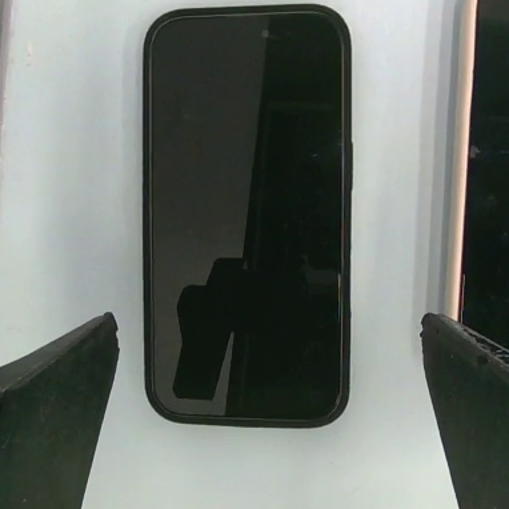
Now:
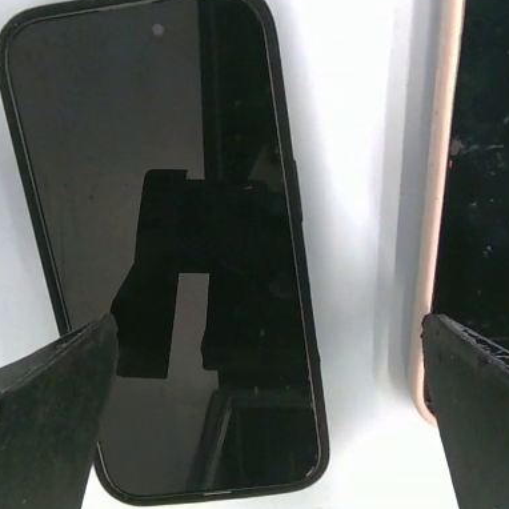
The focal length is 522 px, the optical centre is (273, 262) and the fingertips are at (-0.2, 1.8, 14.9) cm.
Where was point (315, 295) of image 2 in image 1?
[354, 261]
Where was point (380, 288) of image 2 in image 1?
[413, 260]
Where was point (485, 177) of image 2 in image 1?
[499, 176]
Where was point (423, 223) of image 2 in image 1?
[449, 211]
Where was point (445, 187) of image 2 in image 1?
[467, 183]
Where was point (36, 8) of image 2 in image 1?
[180, 10]
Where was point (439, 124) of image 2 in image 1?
[460, 135]
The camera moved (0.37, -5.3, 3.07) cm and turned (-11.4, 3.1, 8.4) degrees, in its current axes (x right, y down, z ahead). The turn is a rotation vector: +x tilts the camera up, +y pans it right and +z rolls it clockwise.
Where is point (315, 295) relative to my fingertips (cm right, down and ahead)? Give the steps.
Same point in image 1: (354, 261)
Lens distortion: small
Without the rotation = (354, 261) rotated by (11.4, -3.1, -8.4) degrees = (318, 146)
Shift in y = 146 - 295 = -149 px
Pixels from centre = 146 - 262 = -116 px
Depth = (focal length * move down - pixels from centre * move ahead) / shift = (522 * (-5.3) - (-116) * 3.07) / (-149) = (-2766.6 - (-356.12)) / (-149) = -2410.48 / (-149) = 16.2 cm
Right of the camera = (x - centre x) * depth / focal length = (315 - 273) * 16.2 / 522 = 1.3 cm
Down from the camera = (y - centre y) * depth / focal length = (295 - 262) * 16.2 / 522 = 1.0 cm
Offset = (right, down, depth) - fingertips = (1.3, 1.0, 16.2) - (-0.2, 1.8, 14.9) = (1.5, -0.8, 1.3) cm
If I closed now, would that point be between the fingertips? maybe
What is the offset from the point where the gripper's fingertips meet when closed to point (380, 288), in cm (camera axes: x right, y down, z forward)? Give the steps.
Same point in image 1: (413, 260)
Lens distortion: small
Without the rotation = (413, 260) rotated by (11.4, -3.1, -8.4) degrees = (377, 137)
Shift in y = 137 - 288 = -151 px
Pixels from centre = 137 - 262 = -125 px
Depth = (focal length * move down - pixels from centre * move ahead) / shift = (522 * (-5.3) - (-125) * 3.07) / (-151) = (-2766.6 - (-383.75)) / (-151) = -2382.85 / (-151) = 15.8 cm
Right of the camera = (x - centre x) * depth / focal length = (380 - 273) * 15.8 / 522 = 3.2 cm
Down from the camera = (y - centre y) * depth / focal length = (288 - 262) * 15.8 / 522 = 0.8 cm
Offset = (right, down, depth) - fingertips = (3.2, 0.8, 15.8) - (-0.2, 1.8, 14.9) = (3.4, -1.0, 0.9) cm
If I closed now, would that point be between the fingertips? maybe
